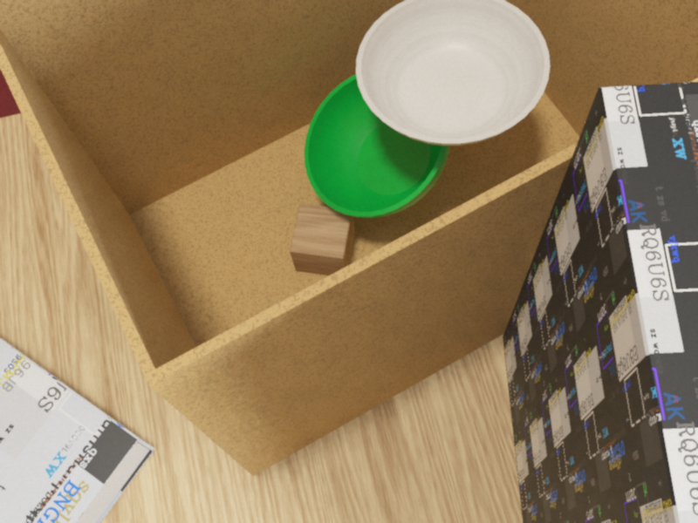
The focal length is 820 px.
- How far is the block at (321, 240) located from the bowl at (452, 69)? I need it in inches. Round it. Don't use digits.
- Five inches
- What distance is there between the spot at (255, 512) and the spot at (386, 330)? I need it in inches. Round it. Don't use digits.
- Seven inches
- Has the block at (321, 240) got more than 30 inches of space between it and the camera? Yes or no?
- No
- What is the distance between the spot at (133, 225) and the spot at (375, 107), measured point to point? I need it in inches. Round it. Don't use digits.
- Seven inches
- Looking at this photo, is the spot at (133, 225) or the spot at (375, 107) farther from where the picture was taken?
- The spot at (133, 225)
- Give the depth of the bowl at (452, 69) relative to the camera. I need it in inches. Round it. Don't use digits.
- Nineteen inches
- How far does the spot at (474, 336) sit from the spot at (401, 36)? I need it in inches. Round it. Don't use digits.
- Seven inches
